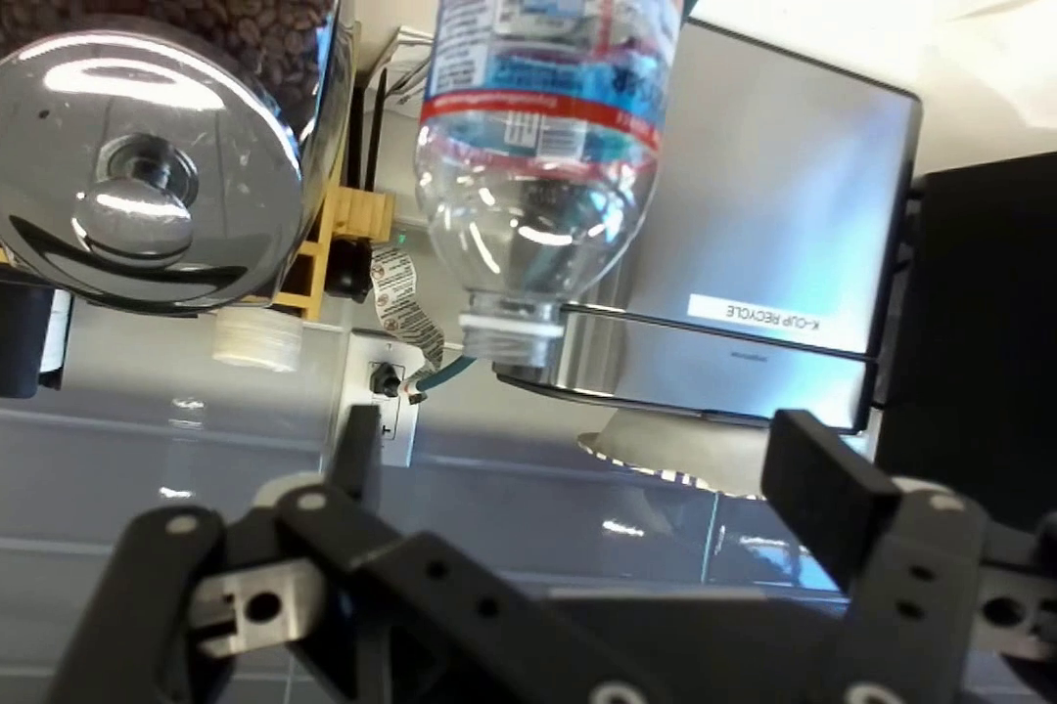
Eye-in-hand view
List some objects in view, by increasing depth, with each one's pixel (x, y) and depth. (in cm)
1. clear plastic bottle: [538, 145]; 16.8 cm
2. white power outlet: [366, 352]; 61.7 cm

